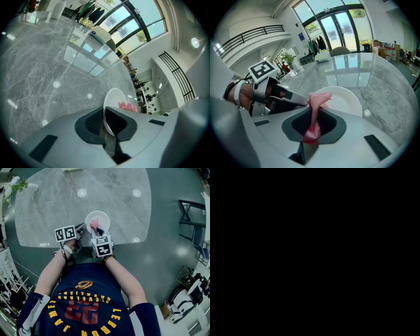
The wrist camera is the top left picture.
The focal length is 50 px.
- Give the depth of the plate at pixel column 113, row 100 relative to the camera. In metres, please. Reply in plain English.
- About 0.15 metres.
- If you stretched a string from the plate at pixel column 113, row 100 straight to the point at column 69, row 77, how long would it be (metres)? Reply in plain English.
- 0.14 metres or so.
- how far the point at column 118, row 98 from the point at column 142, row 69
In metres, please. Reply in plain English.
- About 4.79 metres.
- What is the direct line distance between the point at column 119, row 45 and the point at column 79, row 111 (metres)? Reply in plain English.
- Close to 3.52 metres.
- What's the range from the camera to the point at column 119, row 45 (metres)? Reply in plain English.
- 2.52 metres from the camera.
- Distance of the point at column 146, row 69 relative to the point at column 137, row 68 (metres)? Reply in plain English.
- That's roughly 1.01 metres.
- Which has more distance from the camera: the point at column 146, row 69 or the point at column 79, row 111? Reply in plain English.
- The point at column 146, row 69 is farther.
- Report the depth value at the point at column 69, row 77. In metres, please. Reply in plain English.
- About 0.08 metres.
